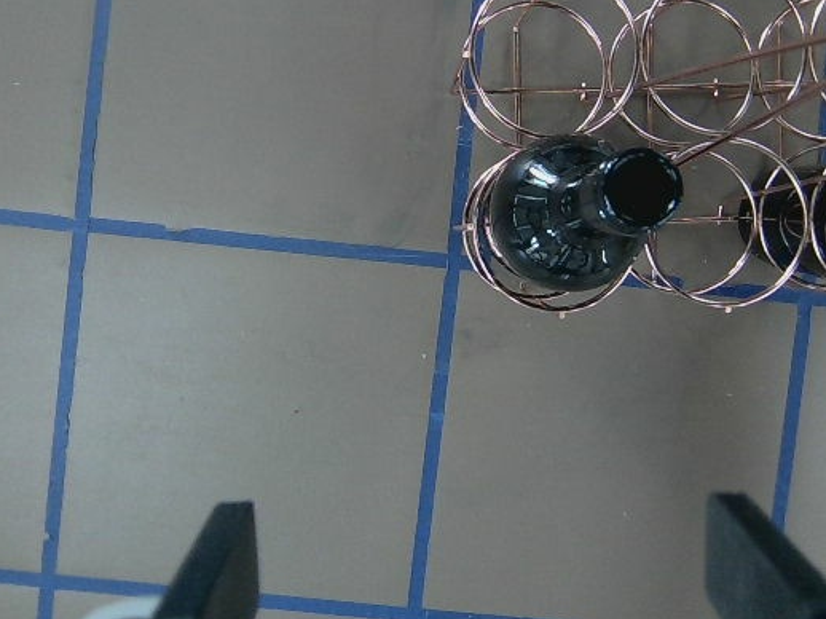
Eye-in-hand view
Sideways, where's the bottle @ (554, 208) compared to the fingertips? Right 4.3 centimetres
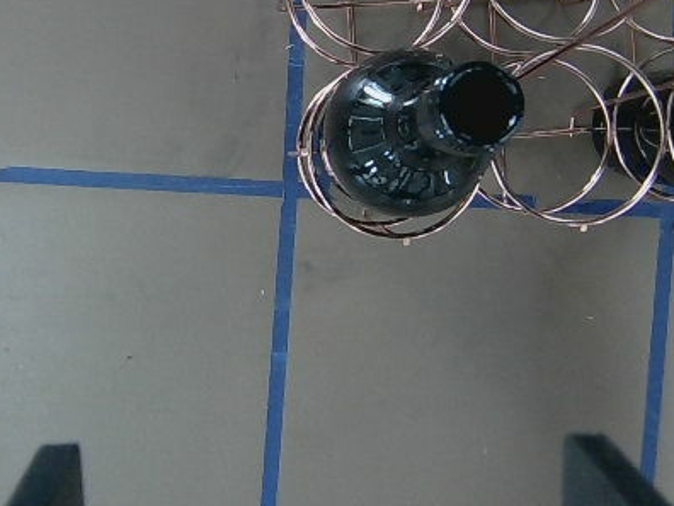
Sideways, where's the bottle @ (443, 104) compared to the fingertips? Right 4.2 centimetres
